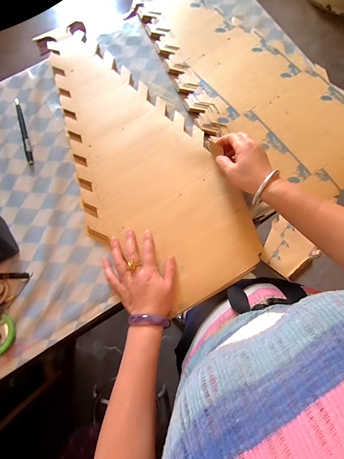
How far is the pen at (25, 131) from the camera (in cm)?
49.3
